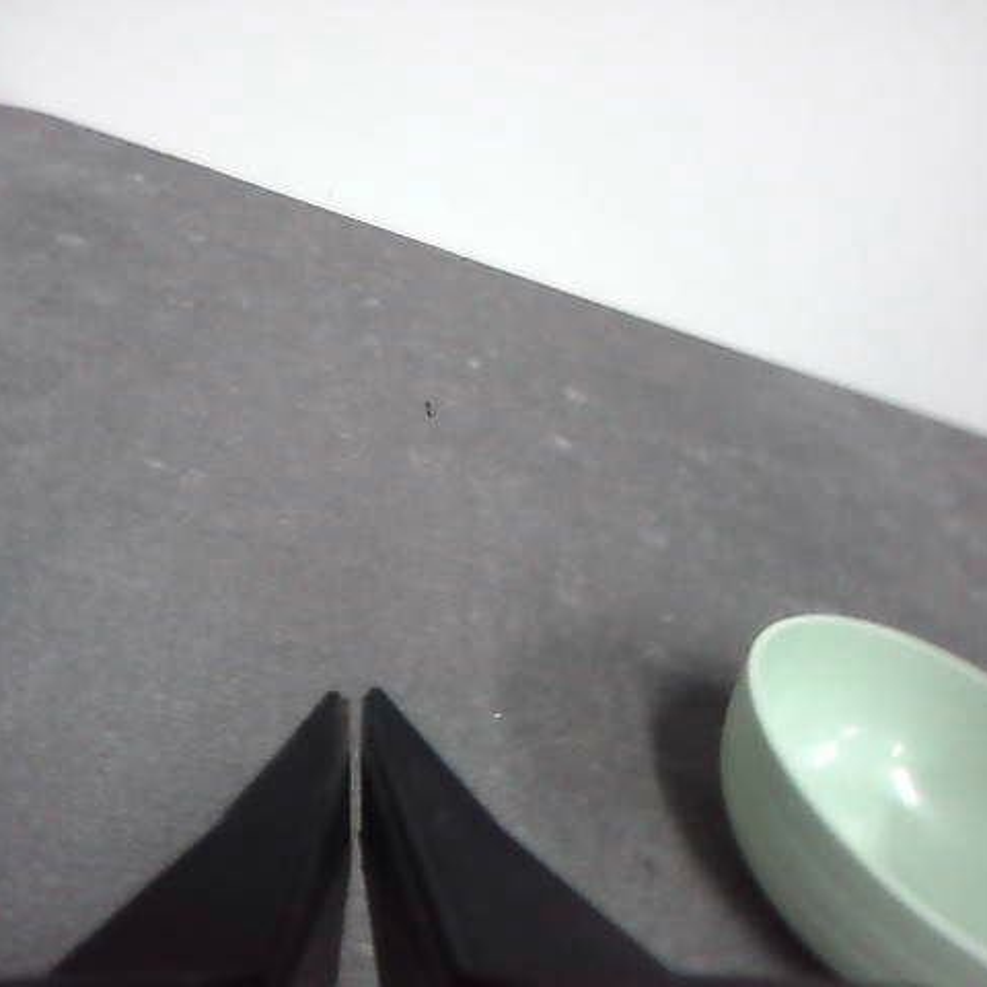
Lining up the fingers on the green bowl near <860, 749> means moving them 173 mm to the right and 126 mm down.
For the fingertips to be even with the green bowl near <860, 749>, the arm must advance 169 mm.
